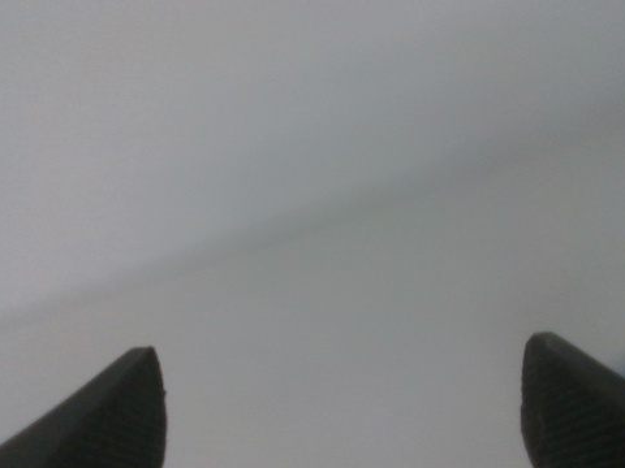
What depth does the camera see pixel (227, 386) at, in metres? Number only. 0.533
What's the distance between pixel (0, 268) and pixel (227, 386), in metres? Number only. 0.228
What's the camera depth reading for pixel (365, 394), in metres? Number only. 0.510
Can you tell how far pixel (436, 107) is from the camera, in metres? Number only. 0.580
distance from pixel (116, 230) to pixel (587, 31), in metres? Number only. 0.494
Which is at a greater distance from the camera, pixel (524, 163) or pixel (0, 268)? pixel (524, 163)
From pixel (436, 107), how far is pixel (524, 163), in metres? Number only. 0.158
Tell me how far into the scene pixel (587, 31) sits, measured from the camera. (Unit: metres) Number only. 0.575
